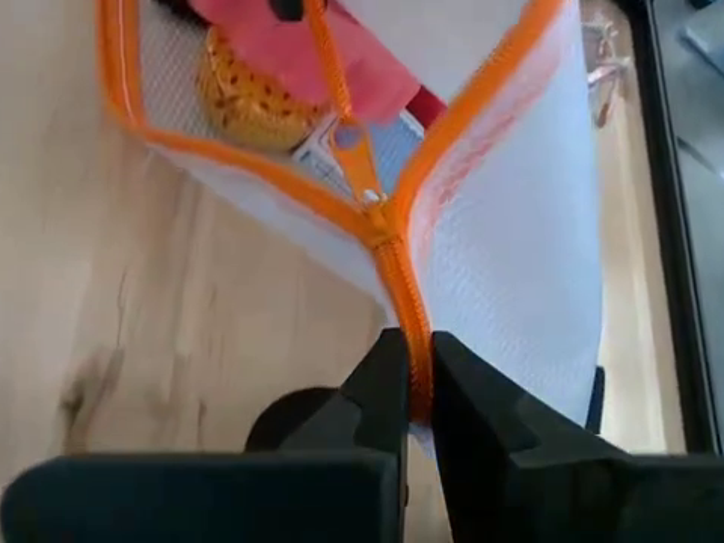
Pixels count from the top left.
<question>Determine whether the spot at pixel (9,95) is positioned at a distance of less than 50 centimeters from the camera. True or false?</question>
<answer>true</answer>
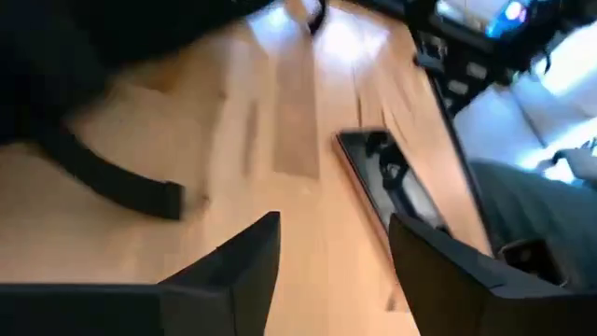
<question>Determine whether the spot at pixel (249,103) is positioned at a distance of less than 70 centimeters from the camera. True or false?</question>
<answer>true</answer>
